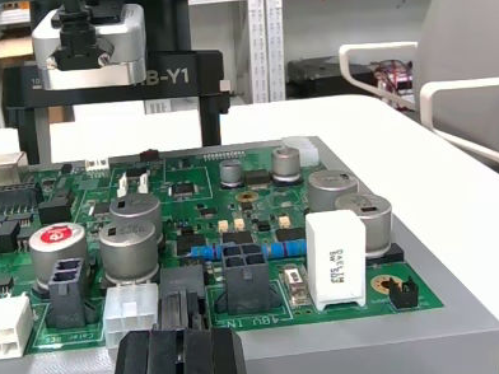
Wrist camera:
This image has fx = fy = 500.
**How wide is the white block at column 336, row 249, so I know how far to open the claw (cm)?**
1.6 cm

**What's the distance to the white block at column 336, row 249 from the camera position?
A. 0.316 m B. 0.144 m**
B

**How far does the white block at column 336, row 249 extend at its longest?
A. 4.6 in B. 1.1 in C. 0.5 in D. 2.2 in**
B

